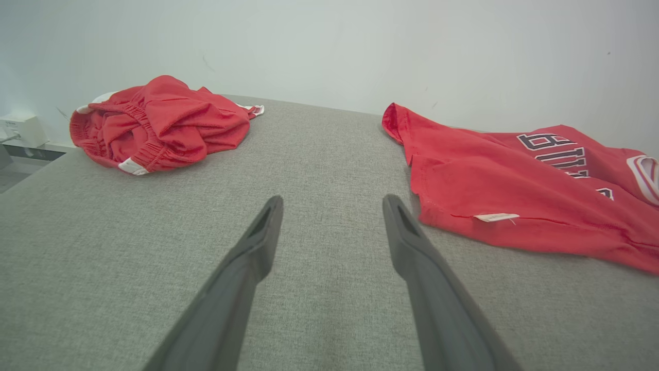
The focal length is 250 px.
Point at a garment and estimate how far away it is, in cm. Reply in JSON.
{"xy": [150, 128], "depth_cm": 25.3}
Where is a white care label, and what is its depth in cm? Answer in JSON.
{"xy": [488, 218], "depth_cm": 21.7}
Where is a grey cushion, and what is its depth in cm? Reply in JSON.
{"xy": [117, 238], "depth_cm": 19.2}
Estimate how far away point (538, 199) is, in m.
0.25
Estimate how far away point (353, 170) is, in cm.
28.5
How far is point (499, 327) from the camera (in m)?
0.18
